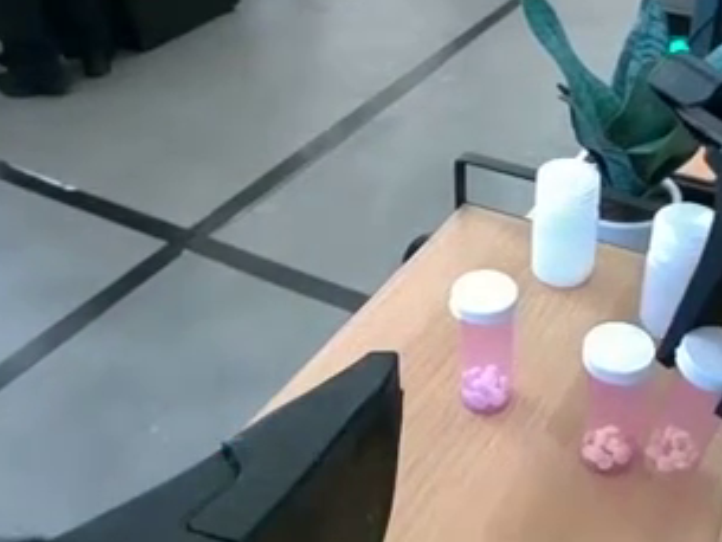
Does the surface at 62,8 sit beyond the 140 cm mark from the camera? Yes.
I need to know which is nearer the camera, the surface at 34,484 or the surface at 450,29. The surface at 34,484.
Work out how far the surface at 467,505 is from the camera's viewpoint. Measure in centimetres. Around 29 cm.
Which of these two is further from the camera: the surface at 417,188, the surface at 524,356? The surface at 417,188.
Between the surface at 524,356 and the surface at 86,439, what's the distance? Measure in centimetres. Around 147 cm.
